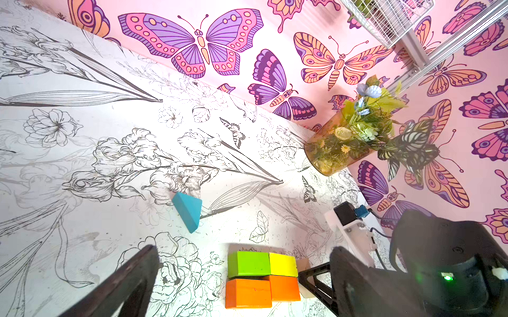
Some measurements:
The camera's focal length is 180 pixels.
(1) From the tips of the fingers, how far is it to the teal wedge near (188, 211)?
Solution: 18.7 centimeters
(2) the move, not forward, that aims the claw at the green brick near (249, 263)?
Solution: right: 0.5 centimeters and down: 16.8 centimeters
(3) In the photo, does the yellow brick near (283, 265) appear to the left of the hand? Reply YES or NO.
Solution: NO
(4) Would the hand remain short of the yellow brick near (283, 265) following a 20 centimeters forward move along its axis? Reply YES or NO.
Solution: NO
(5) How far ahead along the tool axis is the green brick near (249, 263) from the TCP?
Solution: 10.7 centimeters
